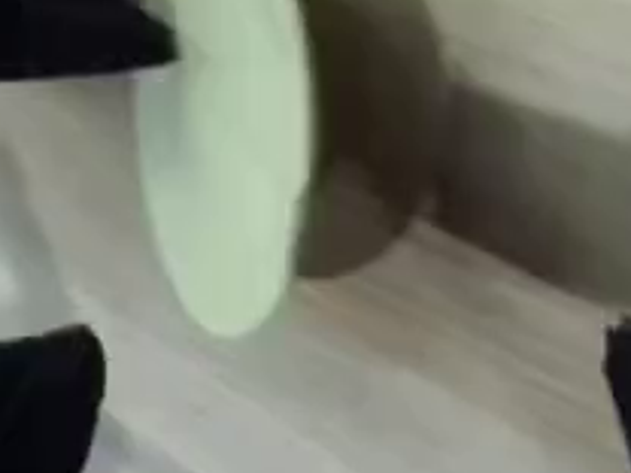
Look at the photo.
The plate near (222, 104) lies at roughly 30.1cm from the camera.
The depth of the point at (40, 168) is 39.3cm.
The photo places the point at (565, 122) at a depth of 25.8cm.
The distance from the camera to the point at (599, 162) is 25.6cm.
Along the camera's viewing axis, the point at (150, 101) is 33.3cm out.
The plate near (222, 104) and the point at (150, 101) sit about 4.0cm from each other.
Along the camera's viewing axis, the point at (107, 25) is 30.5cm out.
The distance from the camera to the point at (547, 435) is 28.9cm.
